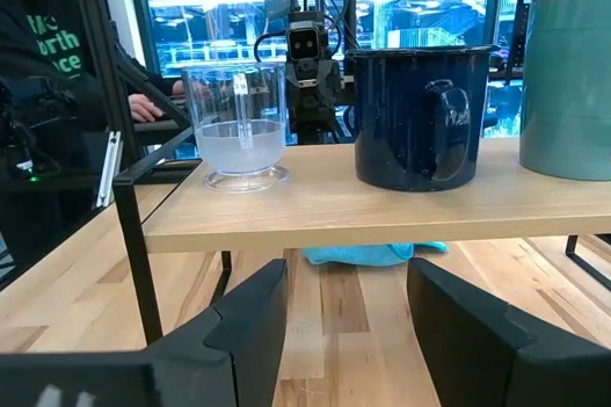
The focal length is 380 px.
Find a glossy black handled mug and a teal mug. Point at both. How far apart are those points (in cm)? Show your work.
Glossy black handled mug: pixel (421, 86), depth ≈ 22.0 cm
Teal mug: pixel (602, 65), depth ≈ 22.9 cm
Offset across the image ≈ 11.6 cm
Depth offset = 22.9 − 22.0 = 0.9 cm
Straight-line distance = √(offset across the image² + depth offset²) = √(11.6² + 0.9²) = 11.6 cm
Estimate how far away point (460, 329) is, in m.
0.074
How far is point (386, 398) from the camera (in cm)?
28.0
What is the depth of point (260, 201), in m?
0.252
